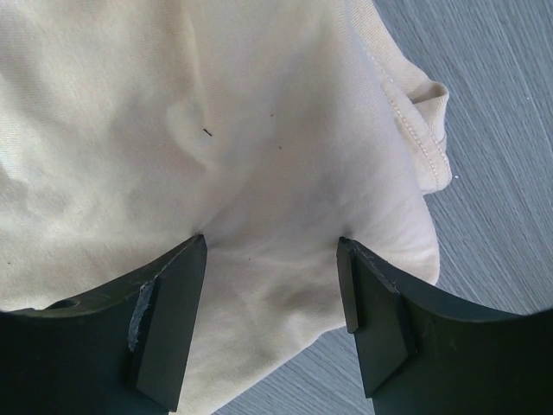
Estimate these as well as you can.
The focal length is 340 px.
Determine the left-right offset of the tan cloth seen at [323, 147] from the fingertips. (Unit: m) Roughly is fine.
right: 0.02 meters
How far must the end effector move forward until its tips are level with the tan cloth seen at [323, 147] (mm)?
approx. 14 millimeters
